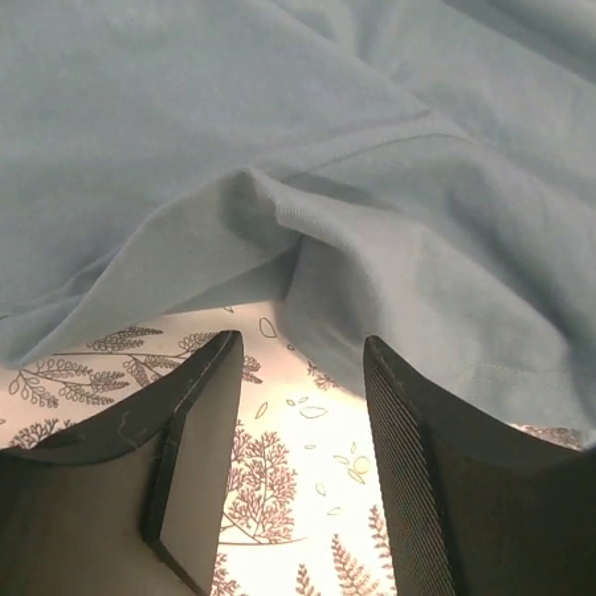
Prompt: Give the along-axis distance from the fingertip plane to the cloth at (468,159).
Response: approximately 7.4cm

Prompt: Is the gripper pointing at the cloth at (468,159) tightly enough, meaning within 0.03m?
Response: no

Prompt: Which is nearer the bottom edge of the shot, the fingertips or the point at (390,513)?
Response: the point at (390,513)

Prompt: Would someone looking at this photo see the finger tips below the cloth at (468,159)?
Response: yes

